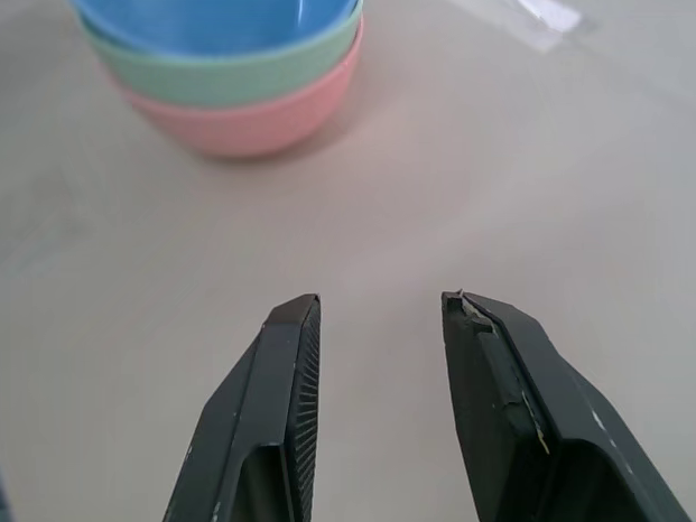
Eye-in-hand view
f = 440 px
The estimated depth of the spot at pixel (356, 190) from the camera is 24 centimetres.
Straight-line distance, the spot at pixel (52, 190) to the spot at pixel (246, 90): 14 centimetres.
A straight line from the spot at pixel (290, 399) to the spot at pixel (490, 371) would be 3 centimetres long.
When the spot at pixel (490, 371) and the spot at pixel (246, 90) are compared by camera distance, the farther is the spot at pixel (246, 90).
